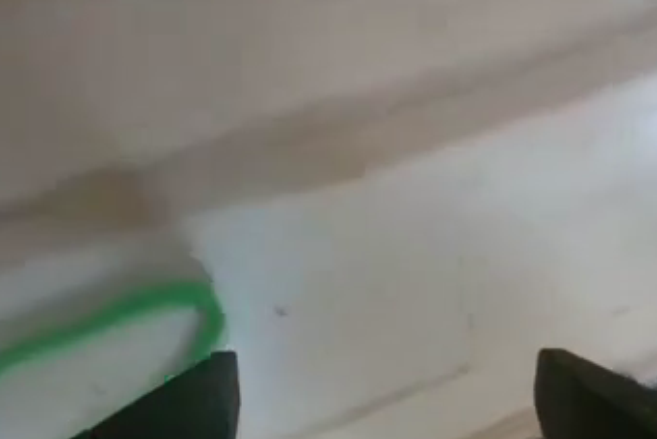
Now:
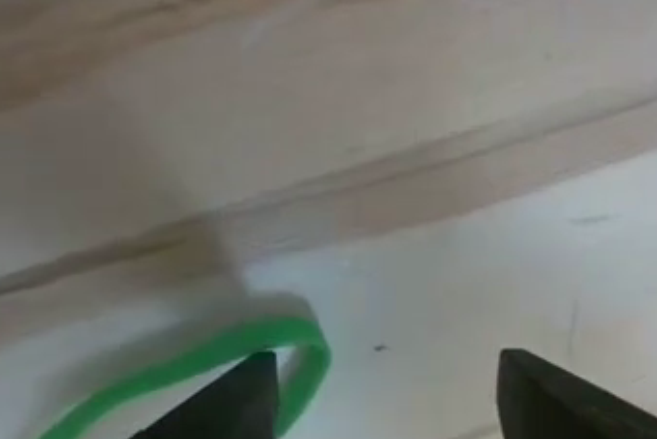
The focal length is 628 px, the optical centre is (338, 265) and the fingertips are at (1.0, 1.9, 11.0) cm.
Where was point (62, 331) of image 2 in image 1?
out of view
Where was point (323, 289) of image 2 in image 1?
[221, 251]
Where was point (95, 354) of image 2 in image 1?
out of view
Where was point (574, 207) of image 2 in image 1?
[470, 172]
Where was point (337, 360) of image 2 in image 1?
[235, 323]
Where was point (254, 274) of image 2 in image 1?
[150, 237]
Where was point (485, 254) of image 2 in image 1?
[384, 218]
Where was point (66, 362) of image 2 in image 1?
out of view
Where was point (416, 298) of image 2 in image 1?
[317, 262]
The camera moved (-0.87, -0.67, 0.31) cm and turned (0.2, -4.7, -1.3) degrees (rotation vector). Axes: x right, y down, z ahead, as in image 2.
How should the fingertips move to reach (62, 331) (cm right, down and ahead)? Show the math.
In image 1: out of view, so can't triangulate
Depth by eye ≈ 9.9 cm
Right of the camera = (x - centre x) · depth / focal length = (62 - 338) · 9.9 / 628 = -4.4 cm
Down from the camera = (y - centre y) · depth / focal length = (331 - 265) · 9.9 / 628 = 1.0 cm
Offset = (right, down, depth) - fingertips = (-4.4, 1.0, 9.9) - (1.0, 1.9, 11.0) = (-5.4, -0.9, -1.1) cm
Between the fingers? no
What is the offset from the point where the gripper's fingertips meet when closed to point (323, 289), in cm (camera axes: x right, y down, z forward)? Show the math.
In image 1: (221, 251)
Lens distortion: small
With the camera's turn undone = (221, 251) rotated by (-0.2, 4.7, 1.3) degrees = (274, 251)
Disparity in x = 274 - 323 = -49 px
Pixels from centre = 274 - 338 = -64 px
Depth = (focal length · move right - pixels from centre · move ahead) / disparity = (628 · (-0.87) - (-64) · 0.31) / (-49) = (-546.36 - (-19.84)) / (-49) = -526.52 / (-49) = 10.7 cm
Right of the camera = (x - centre x) · depth / focal length = (323 - 338) · 10.7 / 628 = -0.3 cm
Down from the camera = (y - centre y) · depth / focal length = (289 - 265) · 10.7 / 628 = 0.4 cm
Offset = (right, down, depth) - fingertips = (-0.3, 0.4, 10.7) - (1.0, 1.9, 11.0) = (-1.3, -1.5, -0.3) cm
Between the fingers? maybe
